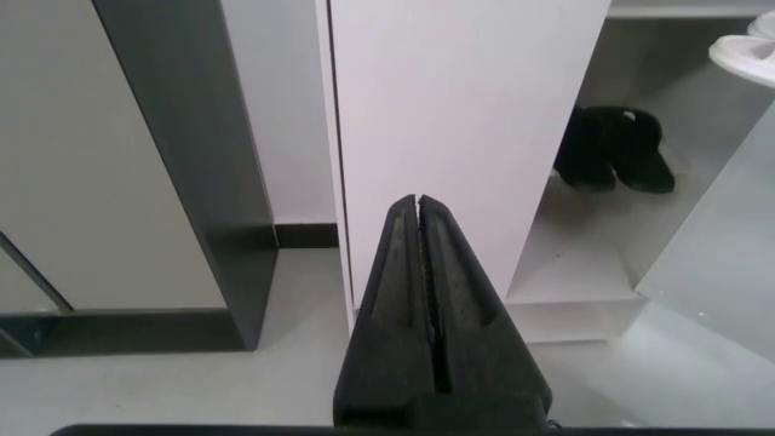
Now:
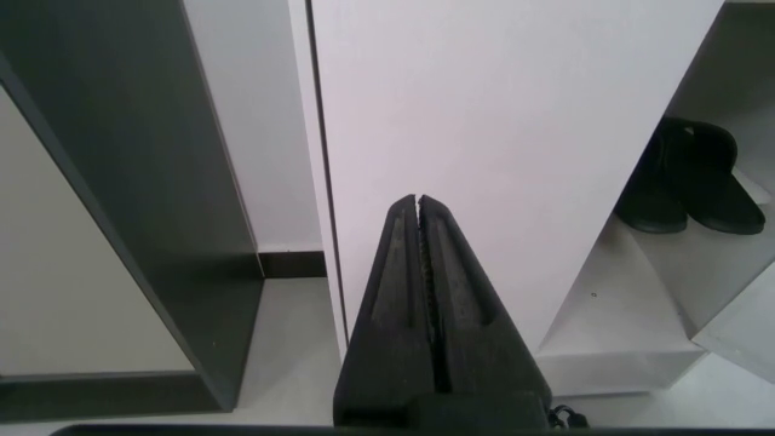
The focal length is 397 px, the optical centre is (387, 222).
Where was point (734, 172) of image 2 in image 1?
[660, 149]
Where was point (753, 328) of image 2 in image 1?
[678, 275]
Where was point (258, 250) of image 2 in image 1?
[274, 221]
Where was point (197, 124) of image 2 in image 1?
[231, 110]
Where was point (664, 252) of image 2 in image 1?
[617, 221]
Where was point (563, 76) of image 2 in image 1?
[502, 67]
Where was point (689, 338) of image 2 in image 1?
[632, 288]
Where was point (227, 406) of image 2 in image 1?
[250, 346]
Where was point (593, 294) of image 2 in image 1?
[558, 256]
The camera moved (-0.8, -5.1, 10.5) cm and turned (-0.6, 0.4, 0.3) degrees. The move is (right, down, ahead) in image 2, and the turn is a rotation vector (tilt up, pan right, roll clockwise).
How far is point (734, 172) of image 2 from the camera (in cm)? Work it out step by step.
Same point in image 1: (660, 149)
Lens distortion: small
Corrected for the turn = (660, 149) rotated by (0.6, -0.4, -0.3) degrees = (656, 144)
Parallax in x = 656 - 734 = -78 px
Pixels from centre = 656 - 387 = 269 px
Depth = (focal length × move right - pixels from centre × move ahead) / parallax = (397 × (-0.8) - 269 × 10.5) / (-78) = (-317.6 - 2824.5) / (-78) = -3142.1 / (-78) = 40.3 cm
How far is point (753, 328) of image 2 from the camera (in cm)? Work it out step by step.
Same point in image 1: (678, 275)
Lens distortion: small
Corrected for the turn = (678, 275) rotated by (0.6, -0.4, -0.3) degrees = (674, 269)
Parallax in x = 674 - 753 = -79 px
Pixels from centre = 674 - 387 = 287 px
Depth = (focal length × move right - pixels from centre × move ahead) / parallax = (397 × (-0.8) - 287 × 10.5) / (-79) = (-317.6 - 3013.5) / (-79) = -3331.1 / (-79) = 42.2 cm
